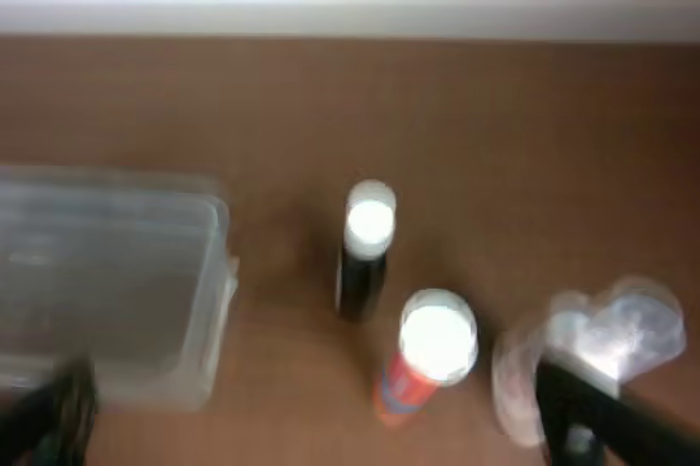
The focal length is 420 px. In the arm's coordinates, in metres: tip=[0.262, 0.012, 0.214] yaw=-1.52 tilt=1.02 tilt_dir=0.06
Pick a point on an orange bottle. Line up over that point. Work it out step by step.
Orange bottle: pixel (432, 342)
Spot straight below the gripper: below the picture
Gap right in the picture ≈ 0.059 m
Gap up in the picture ≈ 0.041 m
Picture right, in the arm's axes = (cos(yaw), sin(yaw)) = (cos(-1.52), sin(-1.52)) = (0.051, -0.999)
Picture up, in the arm's axes = (-sin(yaw), cos(yaw)) = (0.999, 0.051)
Move = gap right × picture right + gap up × picture up = 0.059 × (0.051, -0.999) + 0.041 × (0.999, 0.051) = (0.044, -0.057) m
Target = tip + move = (0.262, 0.012) + (0.044, -0.057) = (0.306, -0.045) m
Length of the move = √(0.044² + (-0.057)²) = 0.072 m
Lined up before the move (within 0.02 m)? 0.072 ≥ 0.02, so no
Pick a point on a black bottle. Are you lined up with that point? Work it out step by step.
Black bottle: pixel (366, 264)
Spot straight below the gripper: below the picture
Gap right in the picture ≈ 0.040 m
Gap up in the picture ≈ 0.108 m
Picture right, in the arm's axes = (cos(yaw), sin(yaw)) = (cos(-1.52), sin(-1.52)) = (0.051, -0.999)
Picture up, in the arm's axes = (-sin(yaw), cos(yaw)) = (0.999, 0.051)
Move = gap right × picture right + gap up × picture up = 0.040 × (0.051, -0.999) + 0.108 × (0.999, 0.051) = (0.110, -0.034) m
Target = tip + move = (0.262, 0.012) + (0.110, -0.034) = (0.372, -0.022) m
Length of the move = √(0.110² + (-0.034)²) = 0.115 m
Lined up (within 0.02 m)? 0.115 ≥ 0.02, so no
